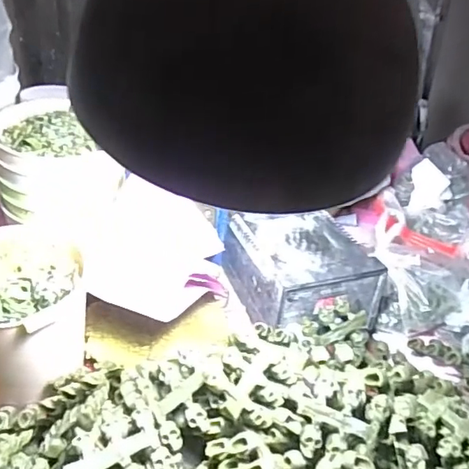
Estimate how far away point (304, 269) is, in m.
0.503
